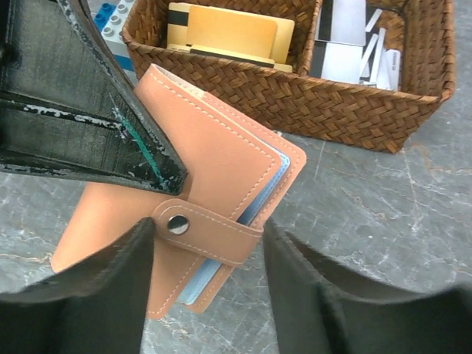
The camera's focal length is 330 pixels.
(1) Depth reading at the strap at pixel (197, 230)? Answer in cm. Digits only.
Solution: 14.8
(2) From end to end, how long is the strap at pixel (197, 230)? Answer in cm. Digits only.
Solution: 4.9
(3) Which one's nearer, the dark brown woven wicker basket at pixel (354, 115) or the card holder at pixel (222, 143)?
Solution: card holder
